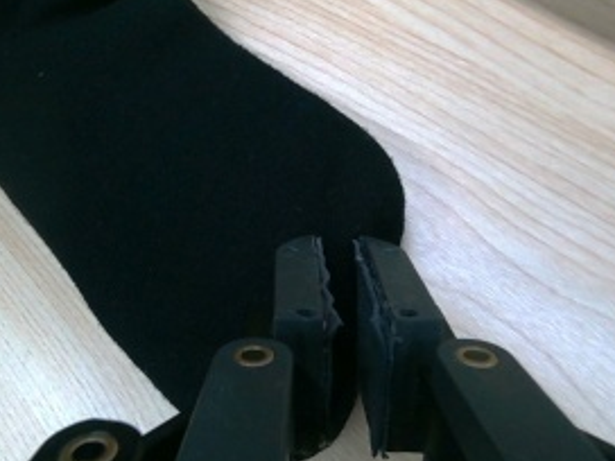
Q1. Pick the farther one: point (x=344, y=53) or point (x=568, y=190).
A1. point (x=344, y=53)

Q2. Guess how far point (x=152, y=177) is from the lens. Use meters. No need to be exact. Just the number.
A2. 0.13

Q3. Estimate the distance between the camera and point (x=469, y=55). Use meters. No need to be exact. Just the number.
A3. 0.13

Q4. distance from camera to point (x=313, y=396)? Use meters. No need to be exact. Just the number.
A4. 0.07

